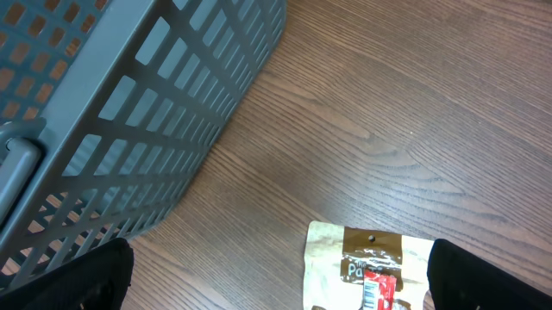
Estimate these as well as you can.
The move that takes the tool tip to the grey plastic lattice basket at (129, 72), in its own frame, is 75 mm to the left, 48 mm up and 76 mm forward.
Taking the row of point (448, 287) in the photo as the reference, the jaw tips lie above it.
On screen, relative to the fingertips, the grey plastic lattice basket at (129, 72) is higher.
